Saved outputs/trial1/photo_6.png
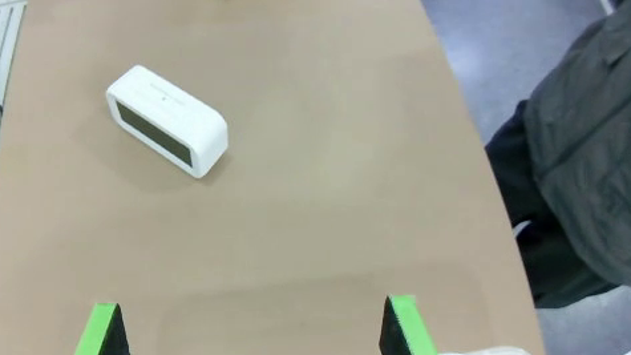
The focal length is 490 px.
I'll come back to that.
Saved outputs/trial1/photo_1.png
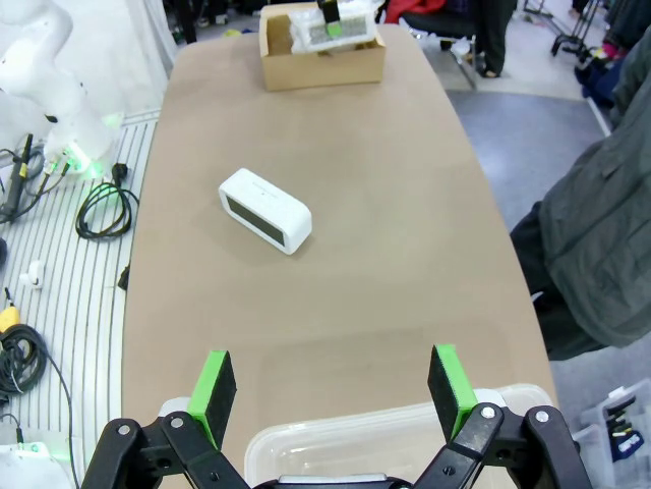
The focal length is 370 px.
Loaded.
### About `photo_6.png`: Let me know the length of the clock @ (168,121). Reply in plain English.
5.5 inches or so.

